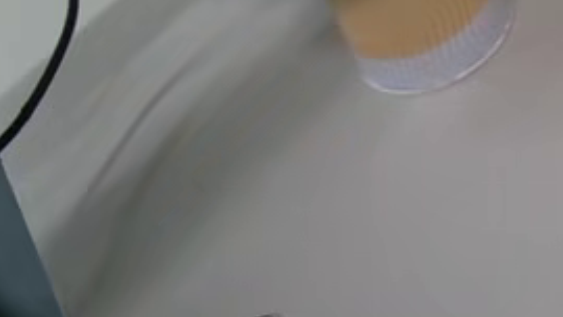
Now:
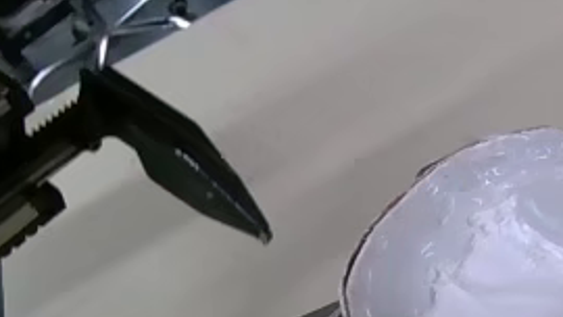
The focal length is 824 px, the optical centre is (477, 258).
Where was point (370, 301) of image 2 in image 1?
moved
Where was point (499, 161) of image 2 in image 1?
moved
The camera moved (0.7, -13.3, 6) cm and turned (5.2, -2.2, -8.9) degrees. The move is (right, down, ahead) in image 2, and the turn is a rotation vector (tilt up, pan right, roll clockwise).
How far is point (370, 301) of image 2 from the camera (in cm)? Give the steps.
In image 1: it moved, so can't triangulate
Depth ≈ 10.1 cm
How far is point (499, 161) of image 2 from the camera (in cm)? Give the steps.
In image 1: it moved, so can't triangulate
Depth ≈ 11.2 cm
